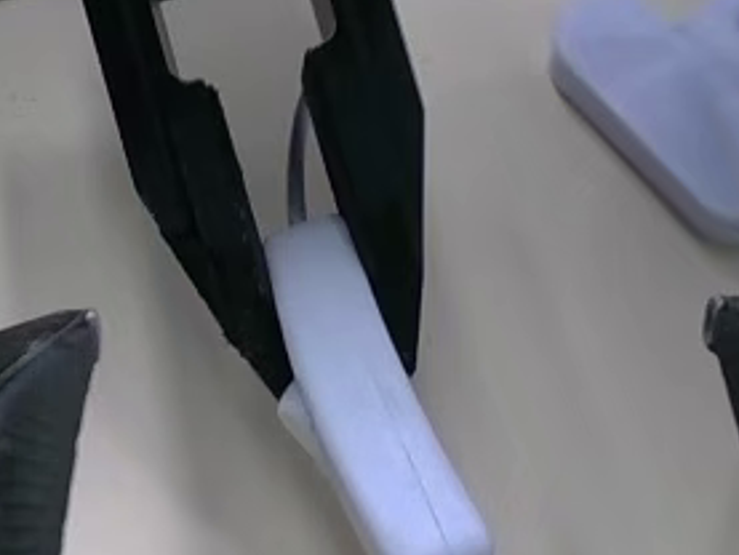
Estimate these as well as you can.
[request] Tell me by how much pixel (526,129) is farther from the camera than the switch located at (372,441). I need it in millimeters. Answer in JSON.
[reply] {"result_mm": 123}
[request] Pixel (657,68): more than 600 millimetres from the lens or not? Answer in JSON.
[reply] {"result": false}
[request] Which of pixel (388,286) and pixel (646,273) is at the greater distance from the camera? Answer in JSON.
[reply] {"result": "pixel (646,273)"}
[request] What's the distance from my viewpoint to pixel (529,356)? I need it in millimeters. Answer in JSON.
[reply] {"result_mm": 231}
